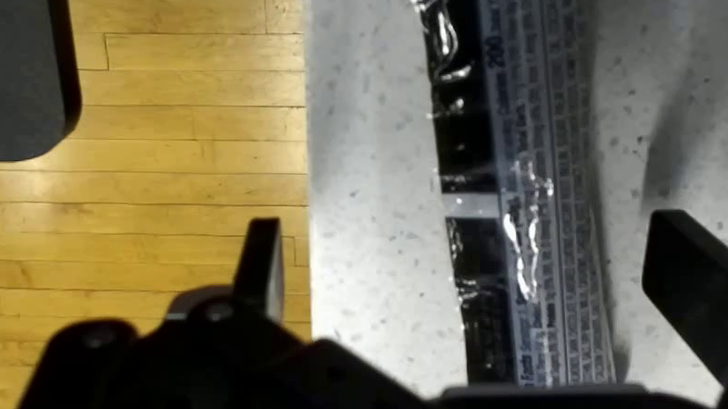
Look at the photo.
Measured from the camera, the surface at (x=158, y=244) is 119 centimetres away.
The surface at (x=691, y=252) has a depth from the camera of 14 centimetres.
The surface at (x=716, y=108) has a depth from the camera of 17 centimetres.
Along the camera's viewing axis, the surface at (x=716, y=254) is 14 centimetres out.
